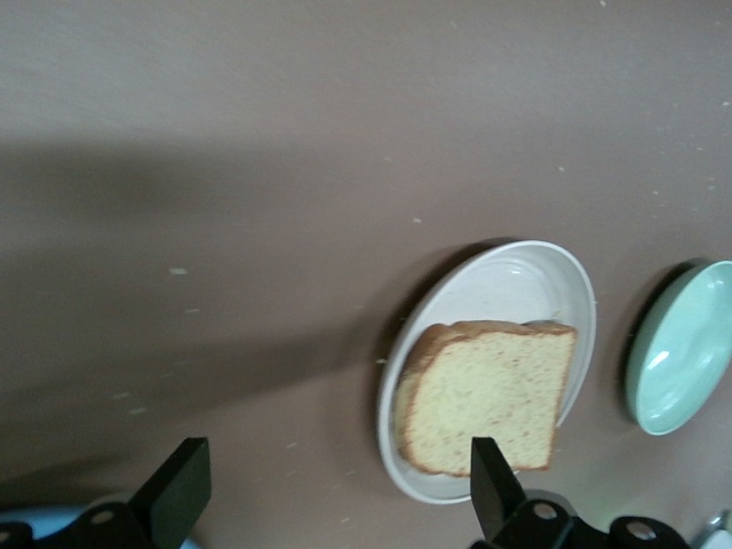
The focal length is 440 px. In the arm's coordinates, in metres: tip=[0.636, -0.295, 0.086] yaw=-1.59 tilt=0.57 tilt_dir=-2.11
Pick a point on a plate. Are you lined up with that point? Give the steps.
Plate: at (527, 280)
Going straight down, the gripper lands at: (268, 343)
Offset right in the image ~ 0.189 m
Offset up in the image ~ 0.000 m
Image right, in the arm's axes = (cos(yaw), sin(yaw)) = (cos(-1.59), sin(-1.59)) = (-0.019, -1.000)
Image up, in the arm's axes = (-sin(yaw), cos(yaw)) = (1.000, -0.019)
Move = offset right * image right + offset up * image up = 0.189 * (-0.019, -1.000) + 0.000 * (1.000, -0.019) = (-0.004, -0.189) m
Goal = tip + move = (0.636, -0.295) + (-0.004, -0.189) = (0.632, -0.484) m
Length of the move = sqrt((-0.004)**2 + (-0.189)**2) = 0.189 m
Lined up (within 0.02 m)? 0.189 >= 0.02, so no
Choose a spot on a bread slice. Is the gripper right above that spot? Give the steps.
Bread slice: at (482, 378)
Going straight down, the gripper lands at: (268, 343)
Offset right in the image ~ 0.138 m
Offset up in the image ~ -0.056 m
Image right, in the arm's axes = (cos(yaw), sin(yaw)) = (cos(-1.59), sin(-1.59)) = (-0.019, -1.000)
Image up, in the arm's axes = (-sin(yaw), cos(yaw)) = (1.000, -0.019)
Move = offset right * image right + offset up * image up = 0.138 * (-0.019, -1.000) + (-0.056) * (1.000, -0.019) = (-0.059, -0.137) m
Goal = tip + move = (0.636, -0.295) + (-0.059, -0.137) = (0.577, -0.432) m
Length of the move = sqrt((-0.059)**2 + (-0.137)**2) = 0.149 m
Lined up (within 0.02 m)? 0.149 >= 0.02, so no
